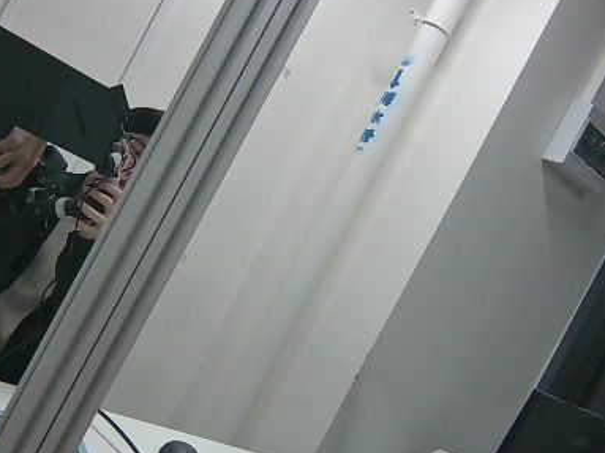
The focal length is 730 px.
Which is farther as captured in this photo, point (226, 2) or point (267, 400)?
point (267, 400)

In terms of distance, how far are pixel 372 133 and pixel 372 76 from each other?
327mm

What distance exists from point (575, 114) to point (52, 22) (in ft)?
6.115

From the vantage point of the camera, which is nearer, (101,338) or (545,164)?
(101,338)

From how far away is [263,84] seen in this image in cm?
59.8

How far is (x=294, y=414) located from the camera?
2.641m

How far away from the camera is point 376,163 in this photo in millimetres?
2792

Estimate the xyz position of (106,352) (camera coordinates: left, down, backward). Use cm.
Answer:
(15.7, 10.1, -58.3)

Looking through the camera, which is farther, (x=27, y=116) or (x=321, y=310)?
(x=321, y=310)

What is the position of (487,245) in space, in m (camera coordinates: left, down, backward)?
(-0.679, 0.070, -2.716)

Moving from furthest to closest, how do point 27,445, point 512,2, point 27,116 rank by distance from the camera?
point 512,2 > point 27,116 > point 27,445

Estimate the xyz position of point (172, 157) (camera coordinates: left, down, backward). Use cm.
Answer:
(10.2, -5.5, -57.8)

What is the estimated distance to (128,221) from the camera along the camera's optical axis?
1.878ft

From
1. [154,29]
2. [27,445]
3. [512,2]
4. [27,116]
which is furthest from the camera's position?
[512,2]

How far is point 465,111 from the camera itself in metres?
2.664

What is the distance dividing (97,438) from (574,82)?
7.220 feet

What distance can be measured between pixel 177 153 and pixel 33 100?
616 mm

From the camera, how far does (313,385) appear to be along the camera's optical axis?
8.655ft

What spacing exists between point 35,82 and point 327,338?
69.88 inches

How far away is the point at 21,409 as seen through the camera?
56.4cm

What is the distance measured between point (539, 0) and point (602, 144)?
0.609m

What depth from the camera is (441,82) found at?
2.793 meters

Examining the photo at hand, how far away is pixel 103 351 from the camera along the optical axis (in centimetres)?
58.2
